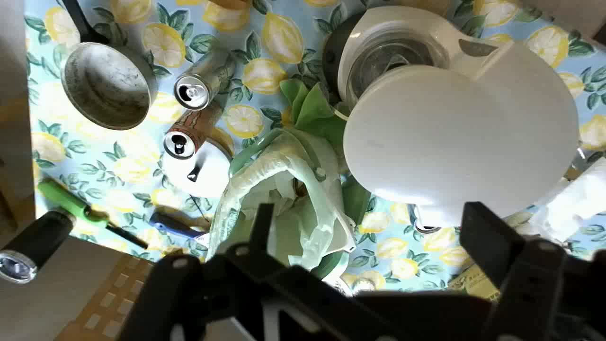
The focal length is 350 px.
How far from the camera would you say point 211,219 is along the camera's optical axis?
863 mm

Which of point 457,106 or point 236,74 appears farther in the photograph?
point 236,74

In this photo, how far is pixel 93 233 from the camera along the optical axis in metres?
0.929

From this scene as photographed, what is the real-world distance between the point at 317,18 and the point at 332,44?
50 mm

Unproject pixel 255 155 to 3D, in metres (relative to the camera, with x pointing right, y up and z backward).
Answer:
(-0.094, 0.034, -0.660)

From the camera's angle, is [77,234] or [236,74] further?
[77,234]

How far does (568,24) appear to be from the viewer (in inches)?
22.07

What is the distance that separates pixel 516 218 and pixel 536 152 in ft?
1.717

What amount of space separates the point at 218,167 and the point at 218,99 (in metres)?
0.147

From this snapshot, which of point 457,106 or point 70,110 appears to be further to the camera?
point 70,110

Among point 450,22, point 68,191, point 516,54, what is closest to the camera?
point 516,54

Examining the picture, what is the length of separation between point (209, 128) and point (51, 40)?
0.342 m

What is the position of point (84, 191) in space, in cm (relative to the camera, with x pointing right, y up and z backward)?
(-54.1, -4.4, -85.0)

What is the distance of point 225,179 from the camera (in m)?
0.763

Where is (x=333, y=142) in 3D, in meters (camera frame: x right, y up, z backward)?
(0.055, 0.060, -0.684)

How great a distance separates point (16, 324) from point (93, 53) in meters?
1.388

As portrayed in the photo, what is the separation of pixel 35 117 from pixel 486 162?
0.862m

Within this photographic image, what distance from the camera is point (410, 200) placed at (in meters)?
0.398

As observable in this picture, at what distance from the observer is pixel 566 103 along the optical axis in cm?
32.2

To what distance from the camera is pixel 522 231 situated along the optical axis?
799mm

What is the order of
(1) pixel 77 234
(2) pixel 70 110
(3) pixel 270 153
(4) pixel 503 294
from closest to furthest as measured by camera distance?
(4) pixel 503 294, (3) pixel 270 153, (2) pixel 70 110, (1) pixel 77 234

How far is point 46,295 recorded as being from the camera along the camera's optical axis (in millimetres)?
1550

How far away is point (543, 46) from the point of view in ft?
1.904
